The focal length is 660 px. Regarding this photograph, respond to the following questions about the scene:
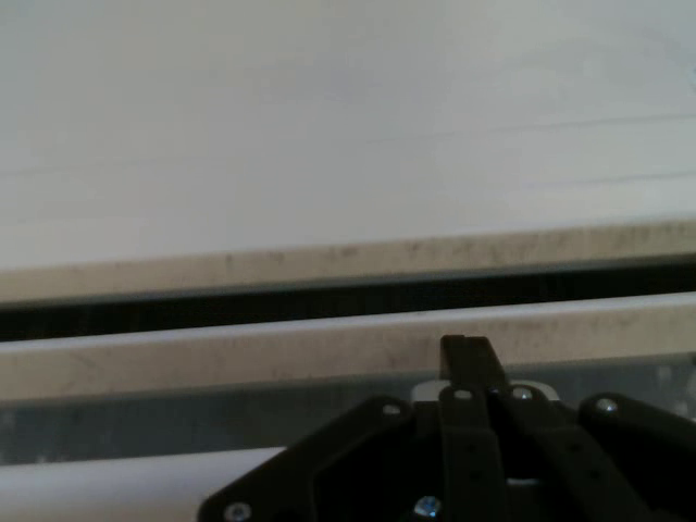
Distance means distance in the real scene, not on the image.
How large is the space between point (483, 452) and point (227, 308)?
0.14 m

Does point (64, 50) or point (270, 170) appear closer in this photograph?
point (270, 170)

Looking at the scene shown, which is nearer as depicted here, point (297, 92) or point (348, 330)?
point (348, 330)

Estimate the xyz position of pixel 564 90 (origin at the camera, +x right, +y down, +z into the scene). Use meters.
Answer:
(0.086, -0.067, 0.263)

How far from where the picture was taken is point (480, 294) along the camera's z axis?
22.7 cm

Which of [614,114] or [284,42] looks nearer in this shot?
[614,114]

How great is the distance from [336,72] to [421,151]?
2.68 inches

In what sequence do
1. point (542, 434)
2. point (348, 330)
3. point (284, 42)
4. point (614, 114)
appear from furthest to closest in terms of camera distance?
point (284, 42) → point (614, 114) → point (348, 330) → point (542, 434)

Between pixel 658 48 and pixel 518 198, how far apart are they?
0.12m

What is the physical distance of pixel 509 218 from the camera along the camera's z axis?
0.705 ft

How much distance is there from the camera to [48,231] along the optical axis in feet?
0.74

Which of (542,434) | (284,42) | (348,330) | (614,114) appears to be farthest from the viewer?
(284,42)

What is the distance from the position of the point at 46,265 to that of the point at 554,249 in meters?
0.16

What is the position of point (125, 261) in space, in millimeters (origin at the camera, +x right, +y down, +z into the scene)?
(-72, 0, 213)

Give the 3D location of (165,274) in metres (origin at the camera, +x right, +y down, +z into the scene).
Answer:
(-0.060, 0.005, 0.217)

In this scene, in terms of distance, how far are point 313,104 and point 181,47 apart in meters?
0.08

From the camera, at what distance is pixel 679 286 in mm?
221

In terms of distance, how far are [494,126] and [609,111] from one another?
0.04 m

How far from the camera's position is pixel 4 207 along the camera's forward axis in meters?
0.23

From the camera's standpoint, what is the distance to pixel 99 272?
215 millimetres

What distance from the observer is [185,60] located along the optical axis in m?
0.30

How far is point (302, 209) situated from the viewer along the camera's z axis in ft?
0.74

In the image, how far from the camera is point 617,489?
3.90 inches
